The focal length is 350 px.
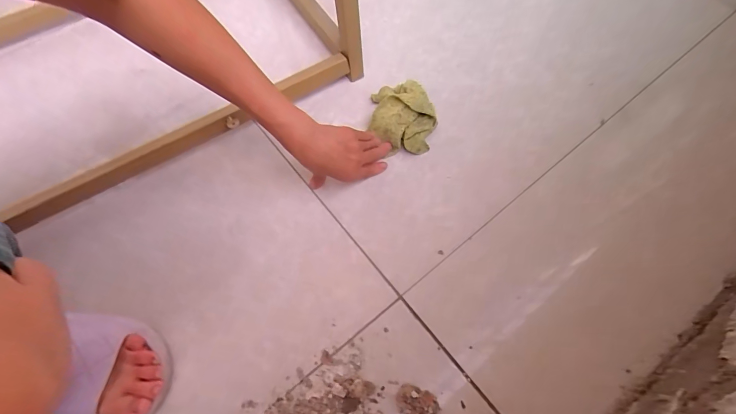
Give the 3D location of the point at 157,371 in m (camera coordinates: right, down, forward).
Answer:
(-0.254, 0.199, 0.418)

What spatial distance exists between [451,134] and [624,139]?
26.1 centimetres

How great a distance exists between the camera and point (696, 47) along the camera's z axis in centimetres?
59.4

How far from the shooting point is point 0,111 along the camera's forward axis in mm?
602

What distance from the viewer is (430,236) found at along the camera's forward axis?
18.66 inches

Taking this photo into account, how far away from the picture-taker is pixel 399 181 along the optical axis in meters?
0.510

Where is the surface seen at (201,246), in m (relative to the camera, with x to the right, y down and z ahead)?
(-0.232, 0.055, 0.483)

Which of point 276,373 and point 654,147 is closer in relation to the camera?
point 276,373

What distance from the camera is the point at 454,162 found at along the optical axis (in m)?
0.522

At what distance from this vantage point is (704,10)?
635 millimetres

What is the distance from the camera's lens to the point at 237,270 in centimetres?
46.9

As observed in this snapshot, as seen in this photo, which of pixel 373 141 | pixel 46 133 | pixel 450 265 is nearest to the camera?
pixel 450 265

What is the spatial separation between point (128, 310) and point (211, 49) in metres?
0.337

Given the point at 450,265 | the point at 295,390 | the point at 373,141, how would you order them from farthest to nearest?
the point at 373,141
the point at 450,265
the point at 295,390

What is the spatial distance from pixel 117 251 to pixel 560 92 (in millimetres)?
707

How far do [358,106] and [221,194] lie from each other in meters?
0.256

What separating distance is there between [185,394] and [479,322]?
14.23 inches

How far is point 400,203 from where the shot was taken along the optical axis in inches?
19.47

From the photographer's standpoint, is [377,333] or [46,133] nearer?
[377,333]

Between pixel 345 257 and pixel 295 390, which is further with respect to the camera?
pixel 345 257

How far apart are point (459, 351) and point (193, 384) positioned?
31.9 cm

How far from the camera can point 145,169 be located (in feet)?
1.687

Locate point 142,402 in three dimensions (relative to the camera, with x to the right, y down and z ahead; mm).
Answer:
(-263, 229, 404)
